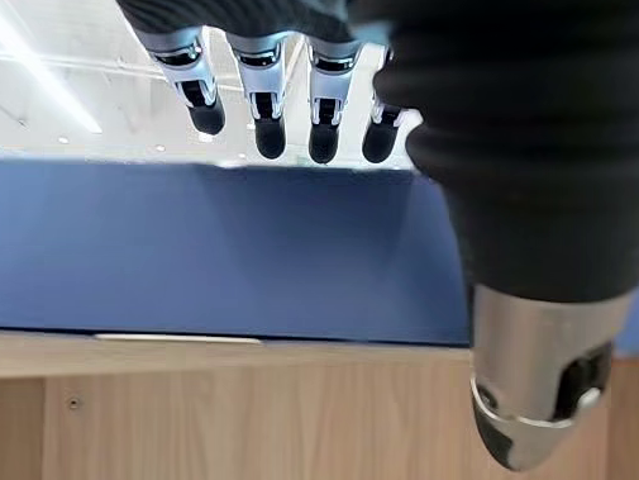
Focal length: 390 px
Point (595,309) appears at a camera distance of 0.06 meters.
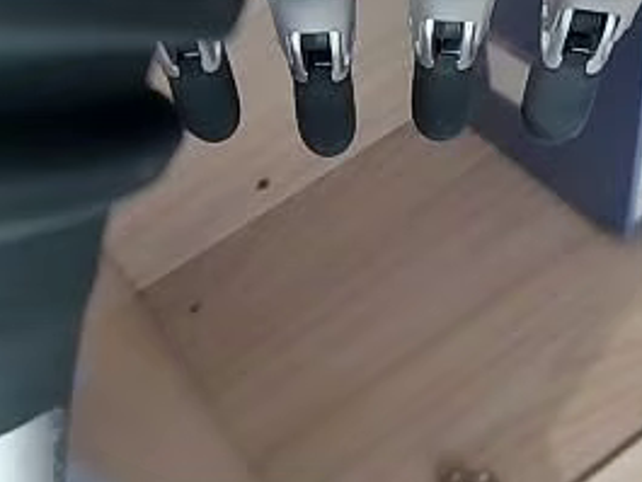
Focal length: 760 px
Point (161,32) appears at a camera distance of 0.06 meters.
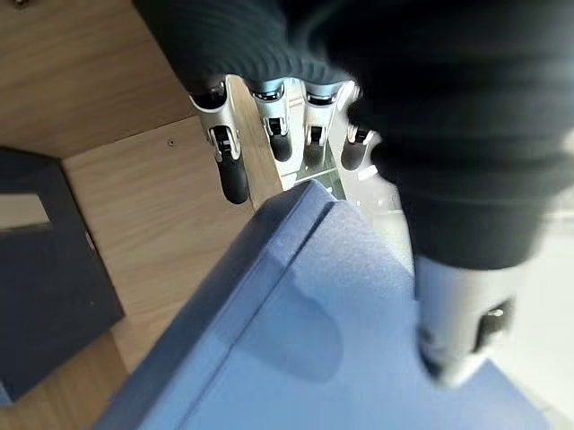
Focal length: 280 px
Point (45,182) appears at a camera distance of 0.39 meters.
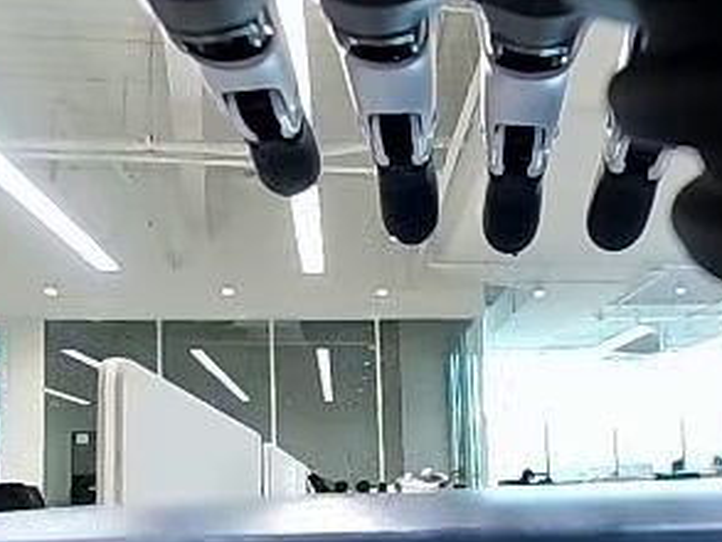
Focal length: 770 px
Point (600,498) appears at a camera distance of 0.11 meters.
